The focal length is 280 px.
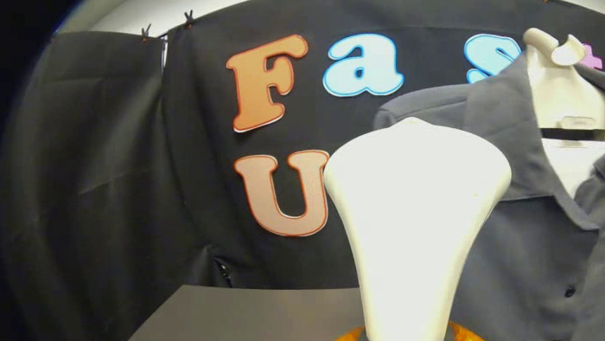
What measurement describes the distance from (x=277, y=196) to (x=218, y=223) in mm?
272

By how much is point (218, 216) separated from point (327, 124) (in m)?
0.545

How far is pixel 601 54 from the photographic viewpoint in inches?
18.34

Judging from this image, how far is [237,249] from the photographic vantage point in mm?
1034

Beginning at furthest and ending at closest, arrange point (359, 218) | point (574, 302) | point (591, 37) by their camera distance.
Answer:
point (591, 37) > point (574, 302) > point (359, 218)

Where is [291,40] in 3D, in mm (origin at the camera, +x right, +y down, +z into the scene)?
(-78, -483, 824)

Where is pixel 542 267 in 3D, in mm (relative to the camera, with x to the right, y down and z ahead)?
(230, 110, 182)

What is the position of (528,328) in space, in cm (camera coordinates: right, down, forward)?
(24.0, 20.9, 18.6)

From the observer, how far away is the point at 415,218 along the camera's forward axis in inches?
4.14

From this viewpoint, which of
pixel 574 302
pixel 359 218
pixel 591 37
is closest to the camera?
pixel 359 218

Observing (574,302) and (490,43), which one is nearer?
(574,302)

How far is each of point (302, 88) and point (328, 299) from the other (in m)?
0.686

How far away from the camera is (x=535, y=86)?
7.99 inches

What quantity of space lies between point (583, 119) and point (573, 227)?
140 millimetres

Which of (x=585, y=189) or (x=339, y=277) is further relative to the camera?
(x=339, y=277)

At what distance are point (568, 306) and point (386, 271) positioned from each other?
278 mm

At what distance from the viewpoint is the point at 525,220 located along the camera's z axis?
192 millimetres

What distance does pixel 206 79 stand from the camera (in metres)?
0.910

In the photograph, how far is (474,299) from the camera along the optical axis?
212 mm

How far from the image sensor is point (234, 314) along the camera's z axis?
1.665 feet

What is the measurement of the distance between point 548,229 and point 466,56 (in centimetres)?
72.7

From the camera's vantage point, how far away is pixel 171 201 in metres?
0.891

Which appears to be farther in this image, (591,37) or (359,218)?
(591,37)
